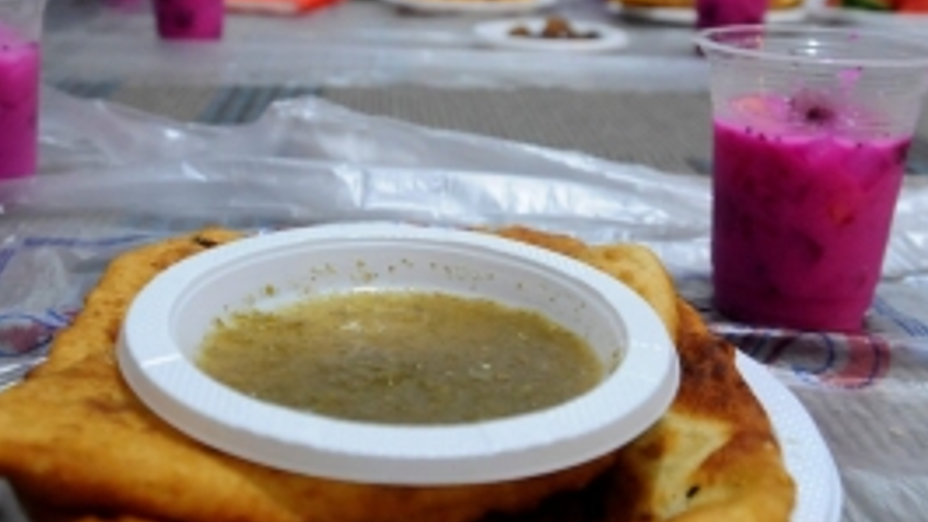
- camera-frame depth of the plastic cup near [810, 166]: 0.518 meters
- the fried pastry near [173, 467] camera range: 0.319 meters
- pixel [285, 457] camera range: 0.317 meters
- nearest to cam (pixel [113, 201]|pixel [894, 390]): Pixel [894, 390]
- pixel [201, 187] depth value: 0.681 meters
